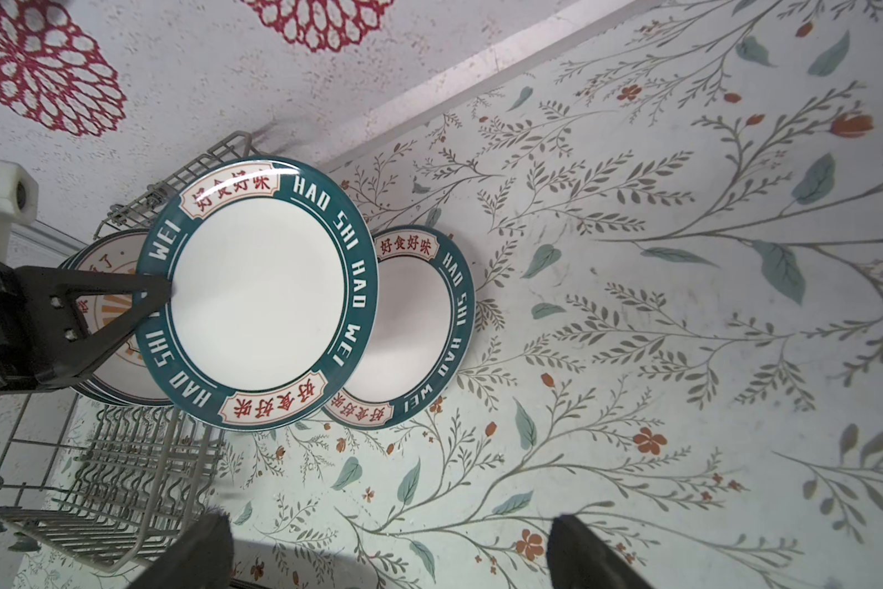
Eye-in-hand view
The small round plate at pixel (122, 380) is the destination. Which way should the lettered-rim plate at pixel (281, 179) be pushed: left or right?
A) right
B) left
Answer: B) left
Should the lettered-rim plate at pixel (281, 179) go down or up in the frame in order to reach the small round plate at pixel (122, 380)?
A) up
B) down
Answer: B) down
